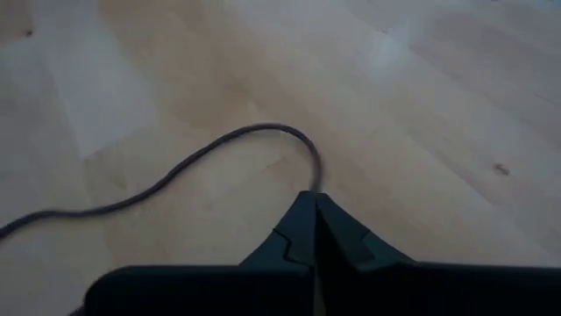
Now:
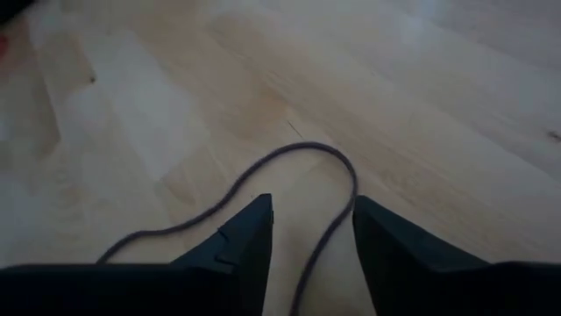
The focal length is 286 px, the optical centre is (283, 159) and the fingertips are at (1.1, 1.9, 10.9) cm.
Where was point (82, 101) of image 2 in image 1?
[12, 55]
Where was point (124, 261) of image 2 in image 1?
[20, 243]
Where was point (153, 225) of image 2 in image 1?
[68, 205]
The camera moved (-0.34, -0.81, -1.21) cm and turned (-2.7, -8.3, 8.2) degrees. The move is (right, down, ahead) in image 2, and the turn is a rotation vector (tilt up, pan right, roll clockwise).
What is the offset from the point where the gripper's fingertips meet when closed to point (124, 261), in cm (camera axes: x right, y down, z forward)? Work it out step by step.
Same point in image 1: (20, 243)
Lens distortion: small
Corrected for the turn = (20, 243) rotated by (2.7, 8.3, -8.2) degrees = (102, 250)
Shift in x = 102 - 124 = -22 px
Pixels from centre = 102 - 283 = -181 px
Depth = (focal length * move right - pixels from centre * move ahead) / shift = (286 * (-0.34) - (-181) * (-1.21)) / (-22) = (-97.24 - 219.01) / (-22) = -316.25 / (-22) = 14.4 cm
Right of the camera = (x - centre x) * depth / focal length = (124 - 283) * 14.4 / 286 = -8.0 cm
Down from the camera = (y - centre y) * depth / focal length = (261 - 159) * 14.4 / 286 = 5.1 cm
From the fingertips = (right, down, depth) - fingertips = (-8.0, 5.1, 14.4) - (1.1, 1.9, 10.9) = (-9.1, 3.2, 3.5) cm
Between the fingers? no
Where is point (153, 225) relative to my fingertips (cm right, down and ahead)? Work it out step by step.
Same point in image 1: (68, 205)
Lens distortion: small, but the parallax is too slight for a reliable depth
Estimated depth ~ 14.5 cm
Right of the camera = (x - centre x) * depth / focal length = (153 - 283) * 14.5 / 286 = -6.6 cm
Down from the camera = (y - centre y) * depth / focal length = (225 - 159) * 14.5 / 286 = 3.3 cm
From the fingertips = (right, down, depth) - fingertips = (-6.6, 3.3, 14.5) - (1.1, 1.9, 10.9) = (-7.7, 1.4, 3.6) cm
Between the fingers? no
